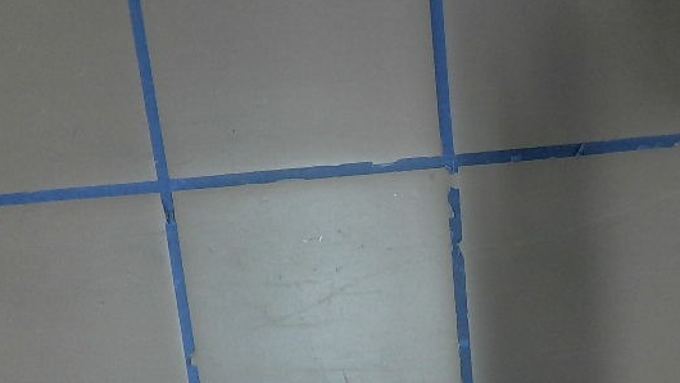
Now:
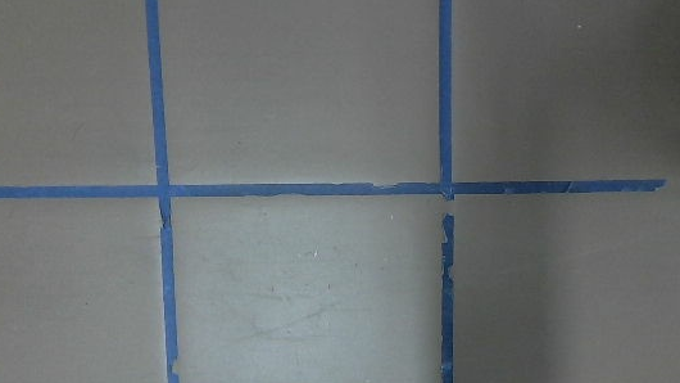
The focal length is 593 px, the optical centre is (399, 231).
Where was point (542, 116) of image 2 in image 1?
[545, 76]
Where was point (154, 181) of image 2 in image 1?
[154, 177]
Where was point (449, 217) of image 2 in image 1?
[455, 191]
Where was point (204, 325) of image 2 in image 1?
[217, 317]
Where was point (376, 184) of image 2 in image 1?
[376, 162]
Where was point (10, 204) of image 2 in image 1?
[20, 210]
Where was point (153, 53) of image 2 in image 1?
[140, 46]
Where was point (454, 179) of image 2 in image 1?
[457, 150]
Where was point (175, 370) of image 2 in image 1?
[193, 363]
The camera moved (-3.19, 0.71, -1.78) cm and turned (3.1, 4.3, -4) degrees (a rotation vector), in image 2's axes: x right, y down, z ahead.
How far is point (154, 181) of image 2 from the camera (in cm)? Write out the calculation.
Same point in image 1: (154, 177)
Lens distortion: small
Corrected for the turn = (154, 177) rotated by (-3.1, -4.3, 4) degrees = (105, 189)
Shift in x = 105 - 154 = -49 px
Pixels from centre = 105 - 399 = -294 px
Depth = (focal length * move right - pixels from centre * move ahead) / shift = (593 * (-3.19) - (-294) * (-1.78)) / (-49) = (-1891.67 - 523.32) / (-49) = -2414.99 / (-49) = 49.3 cm
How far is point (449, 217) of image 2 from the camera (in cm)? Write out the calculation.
Same point in image 1: (455, 191)
Lens distortion: small
Corrected for the turn = (455, 191) rotated by (-3.1, -4.3, 4) degrees = (412, 226)
Shift in x = 412 - 449 = -37 px
Pixels from centre = 412 - 399 = 13 px
Depth = (focal length * move right - pixels from centre * move ahead) / shift = (593 * (-3.19) - 13 * (-1.78)) / (-37) = (-1891.67 - (-23.14)) / (-37) = -1868.53 / (-37) = 50.5 cm
